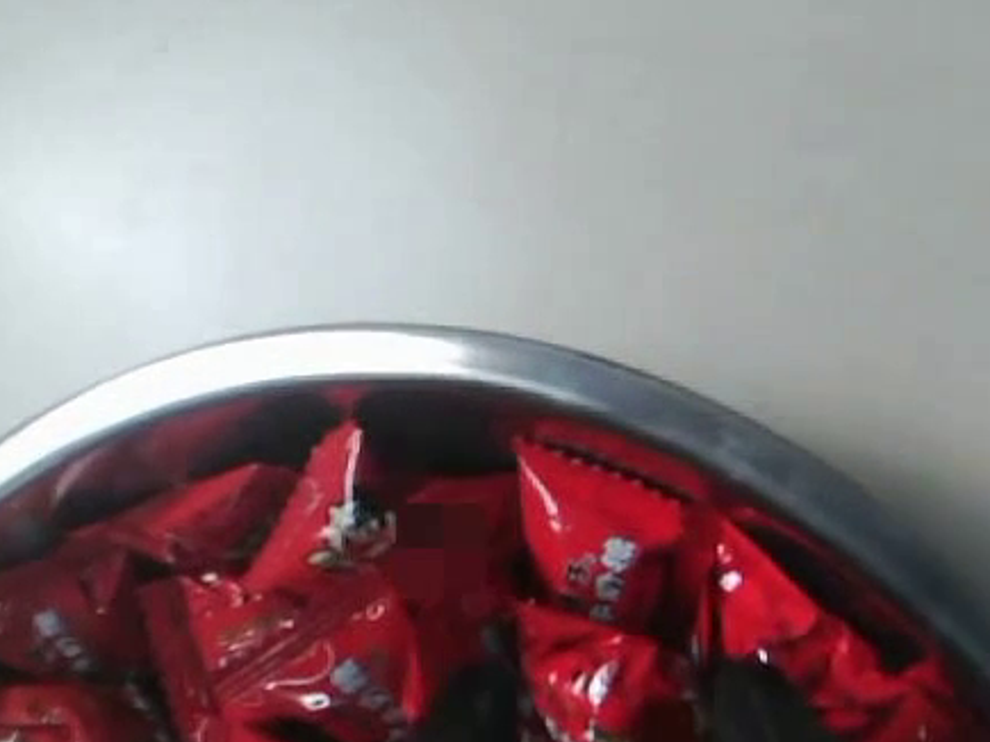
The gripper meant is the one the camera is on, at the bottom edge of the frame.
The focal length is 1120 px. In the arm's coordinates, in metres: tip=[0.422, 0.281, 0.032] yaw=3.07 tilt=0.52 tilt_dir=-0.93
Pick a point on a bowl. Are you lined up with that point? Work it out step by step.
Bowl: at (440, 397)
Going straight down, the gripper lands at: (674, 703)
Gap right in the image ≈ -0.033 m
Gap up in the image ≈ 0.039 m
Image right, in the arm's axes = (cos(yaw), sin(yaw)) = (cos(3.07), sin(3.07)) = (-0.997, 0.072)
Image up, in the arm's axes = (-sin(yaw), cos(yaw)) = (-0.072, -0.997)
Move = gap right * image right + gap up * image up = -0.033 * (-0.997, 0.072) + 0.039 * (-0.072, -0.997) = (0.030, -0.041) m
Target = tip + move = (0.422, 0.281) + (0.030, -0.041) = (0.452, 0.240) m
Distance to move = sqrt(0.030^2 + (-0.041)^2) = 0.051 m
Lined up (within 0.02 m)? 0.051 >= 0.02, so no
